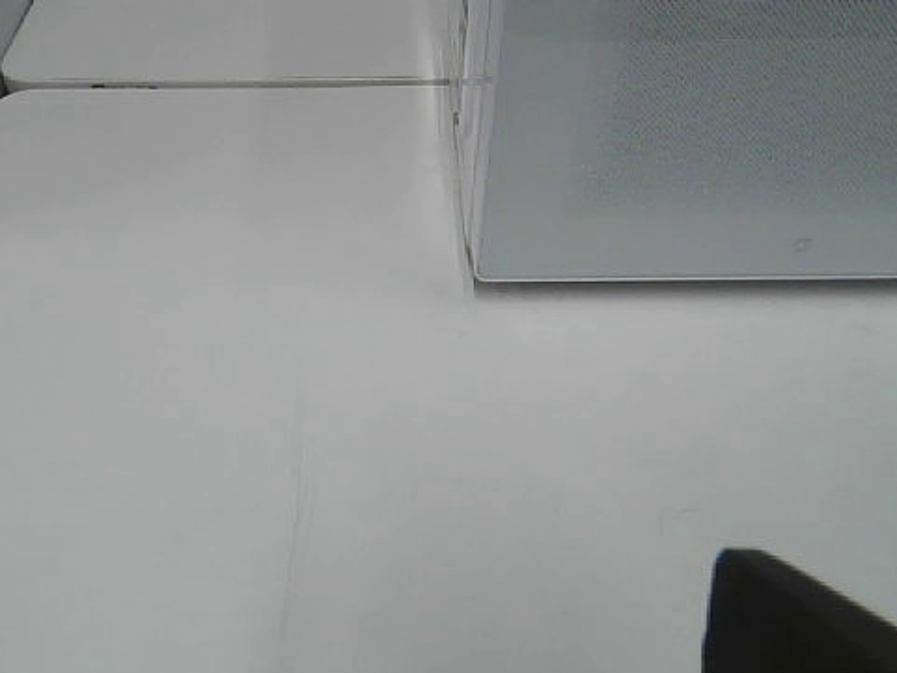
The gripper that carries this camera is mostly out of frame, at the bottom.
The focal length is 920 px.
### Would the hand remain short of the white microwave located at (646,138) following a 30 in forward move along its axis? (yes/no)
no

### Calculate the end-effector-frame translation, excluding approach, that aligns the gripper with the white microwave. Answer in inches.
right: 5.9 and up: 1.3

